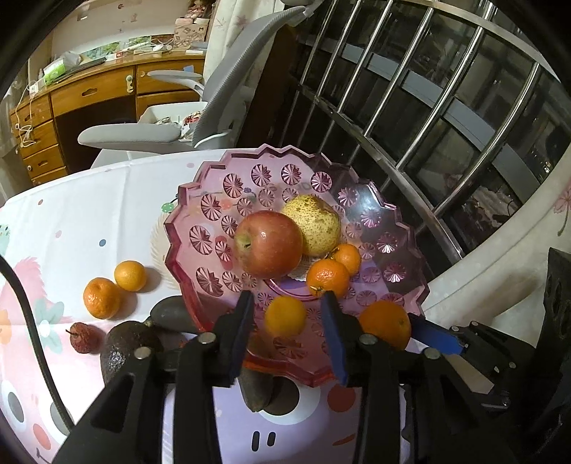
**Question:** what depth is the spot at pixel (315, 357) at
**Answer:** 14.6 centimeters.

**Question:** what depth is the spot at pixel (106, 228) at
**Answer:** 20.9 centimeters.

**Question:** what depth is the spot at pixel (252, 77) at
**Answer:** 62.0 centimeters.

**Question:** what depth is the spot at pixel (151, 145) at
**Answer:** 32.9 centimeters.

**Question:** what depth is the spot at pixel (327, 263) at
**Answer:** 21.7 centimeters.

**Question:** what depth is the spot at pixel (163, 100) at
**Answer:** 74.6 centimeters.

